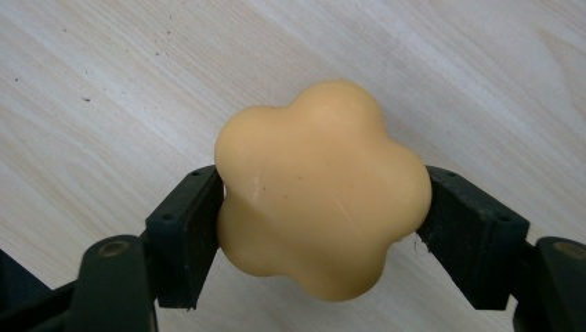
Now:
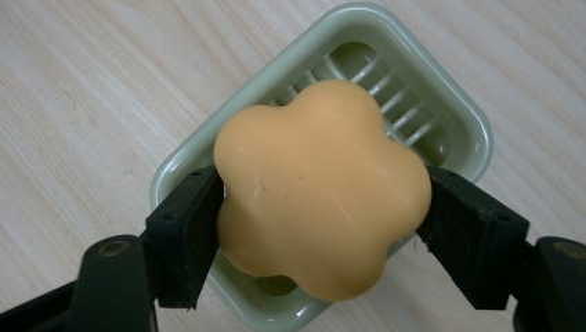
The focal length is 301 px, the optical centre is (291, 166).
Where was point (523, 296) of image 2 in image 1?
on the gripper
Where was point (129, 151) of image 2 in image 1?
out of view
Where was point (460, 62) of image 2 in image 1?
out of view
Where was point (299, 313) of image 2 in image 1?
out of view
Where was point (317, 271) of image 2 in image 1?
moved
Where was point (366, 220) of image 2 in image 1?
moved
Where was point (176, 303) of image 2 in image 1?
on the gripper
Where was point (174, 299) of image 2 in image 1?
on the gripper
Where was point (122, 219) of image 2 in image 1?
out of view
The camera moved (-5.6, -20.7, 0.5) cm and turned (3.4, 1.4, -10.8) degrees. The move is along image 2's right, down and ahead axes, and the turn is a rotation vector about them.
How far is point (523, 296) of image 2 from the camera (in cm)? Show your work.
Same point in image 1: it moves with the camera, so can't triangulate
Estimated depth: about 6.5 cm
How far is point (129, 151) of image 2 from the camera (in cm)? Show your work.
Same point in image 1: out of view, so can't triangulate
Estimated depth: about 15.2 cm
